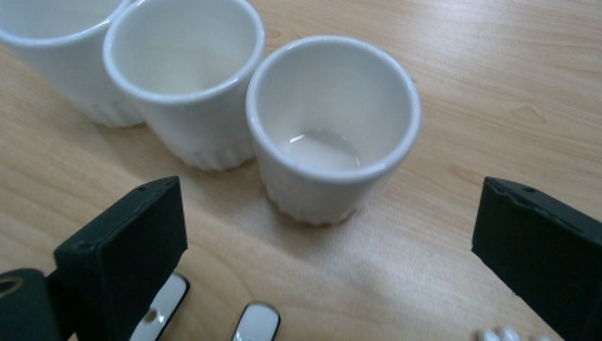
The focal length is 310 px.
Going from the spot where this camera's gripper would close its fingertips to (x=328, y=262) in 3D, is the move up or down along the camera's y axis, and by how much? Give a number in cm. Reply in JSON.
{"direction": "down", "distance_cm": 4.0}

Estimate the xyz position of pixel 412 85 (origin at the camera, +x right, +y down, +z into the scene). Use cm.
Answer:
(4.2, -3.1, 11.5)

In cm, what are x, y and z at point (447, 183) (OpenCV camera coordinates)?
(8.4, 0.8, 17.4)

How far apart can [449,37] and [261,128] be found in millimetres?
184

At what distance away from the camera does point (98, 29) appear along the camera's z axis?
0.406 feet

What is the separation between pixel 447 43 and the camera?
0.217 metres

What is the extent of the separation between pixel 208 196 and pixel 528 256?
141 mm

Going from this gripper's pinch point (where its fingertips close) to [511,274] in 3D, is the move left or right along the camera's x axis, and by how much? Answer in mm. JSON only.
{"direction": "right", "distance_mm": 46}

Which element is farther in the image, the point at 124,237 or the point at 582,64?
the point at 582,64

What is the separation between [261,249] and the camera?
0.157m

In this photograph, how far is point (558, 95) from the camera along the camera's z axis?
201 millimetres

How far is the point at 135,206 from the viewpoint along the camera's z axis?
0.237ft

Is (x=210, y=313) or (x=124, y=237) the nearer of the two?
(x=124, y=237)

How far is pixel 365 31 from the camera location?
22.0 cm

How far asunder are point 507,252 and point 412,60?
0.163 metres

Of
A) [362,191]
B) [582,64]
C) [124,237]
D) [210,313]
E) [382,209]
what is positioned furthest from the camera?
[582,64]

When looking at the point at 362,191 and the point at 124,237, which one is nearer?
the point at 124,237

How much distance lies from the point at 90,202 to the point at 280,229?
10.4 centimetres

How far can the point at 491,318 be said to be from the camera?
0.481 feet

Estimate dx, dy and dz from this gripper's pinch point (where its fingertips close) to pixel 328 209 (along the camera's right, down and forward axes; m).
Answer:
(0.004, 0.011, 0.022)

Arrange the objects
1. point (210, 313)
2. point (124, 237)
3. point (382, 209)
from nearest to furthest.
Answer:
point (124, 237) < point (210, 313) < point (382, 209)

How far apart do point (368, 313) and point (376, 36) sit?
0.179 meters

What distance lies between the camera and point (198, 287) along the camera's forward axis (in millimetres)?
149

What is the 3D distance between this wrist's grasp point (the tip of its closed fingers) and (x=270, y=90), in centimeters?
4.5

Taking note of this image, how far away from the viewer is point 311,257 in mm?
156

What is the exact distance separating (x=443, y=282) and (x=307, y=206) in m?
0.081

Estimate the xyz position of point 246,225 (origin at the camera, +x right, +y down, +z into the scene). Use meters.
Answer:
(-0.028, 0.029, 0.162)
